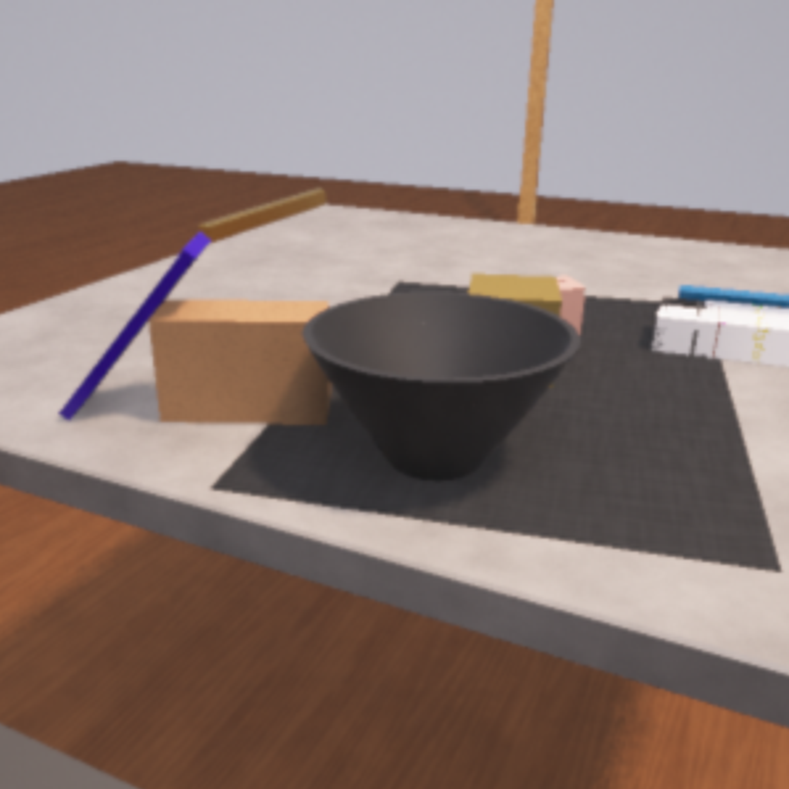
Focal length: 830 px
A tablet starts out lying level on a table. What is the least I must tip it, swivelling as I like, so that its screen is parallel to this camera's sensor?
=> 67°
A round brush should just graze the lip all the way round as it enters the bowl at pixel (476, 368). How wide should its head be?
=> 137mm
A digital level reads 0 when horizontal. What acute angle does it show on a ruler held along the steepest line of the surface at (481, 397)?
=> 62°
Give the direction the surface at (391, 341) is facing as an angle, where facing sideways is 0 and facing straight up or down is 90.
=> 31°
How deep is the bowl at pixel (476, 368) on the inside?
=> 72mm
